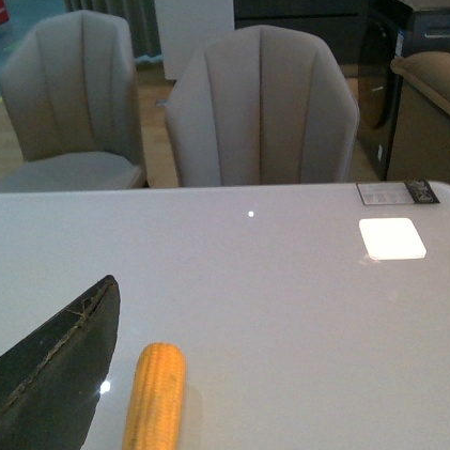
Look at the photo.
[INFO] EE vertical move in image to aim at the corn: down
[INFO] the corn offset left or right: 4 inches left
[INFO] the corn distance from viewpoint: 15 inches
